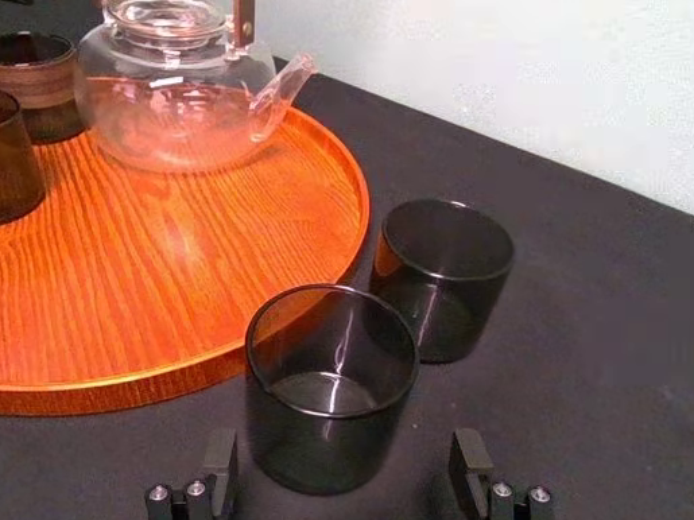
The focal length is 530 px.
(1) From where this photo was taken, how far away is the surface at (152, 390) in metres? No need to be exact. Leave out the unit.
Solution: 0.23
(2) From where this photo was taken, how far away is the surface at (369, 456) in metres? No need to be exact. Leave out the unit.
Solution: 0.20
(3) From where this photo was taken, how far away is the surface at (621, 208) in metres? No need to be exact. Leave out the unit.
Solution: 0.41
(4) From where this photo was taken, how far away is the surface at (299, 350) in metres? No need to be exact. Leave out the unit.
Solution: 0.24
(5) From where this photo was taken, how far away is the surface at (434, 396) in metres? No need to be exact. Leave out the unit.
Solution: 0.25
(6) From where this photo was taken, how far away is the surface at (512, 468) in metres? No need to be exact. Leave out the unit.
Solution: 0.23
